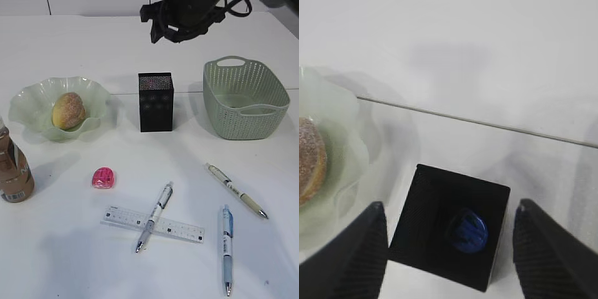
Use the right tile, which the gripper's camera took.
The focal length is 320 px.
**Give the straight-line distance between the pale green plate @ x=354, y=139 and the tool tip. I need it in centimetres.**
23.1

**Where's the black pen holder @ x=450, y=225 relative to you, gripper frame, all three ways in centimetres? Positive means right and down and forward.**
(0.5, 12.8, 14.6)

